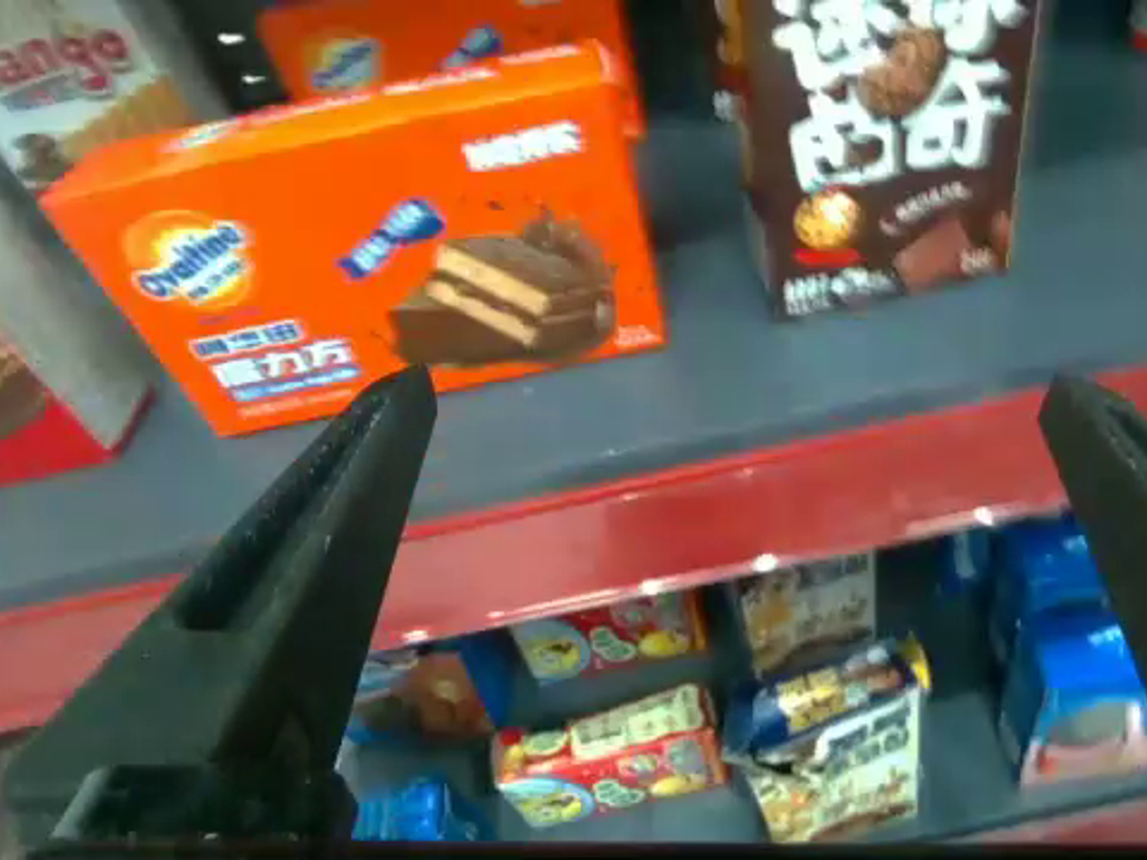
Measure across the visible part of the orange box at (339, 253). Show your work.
Actual size ≈ 16.8 cm
Edges: (115, 302), (633, 190)
Size in the image = √((633 - 115)² + (302 - 190)²) = 530 px
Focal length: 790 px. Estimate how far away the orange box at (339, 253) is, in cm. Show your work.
Distance = focal length × actual size / size in the image = 790 × 16.8 / 530 = 25.0 cm
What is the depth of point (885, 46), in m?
0.235
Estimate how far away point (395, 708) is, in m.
0.537
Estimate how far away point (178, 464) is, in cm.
28.6
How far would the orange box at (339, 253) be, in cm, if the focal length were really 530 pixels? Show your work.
Distance = focal length × actual size / size in the image = 530 × 16.8 / 530 = 16.8 cm
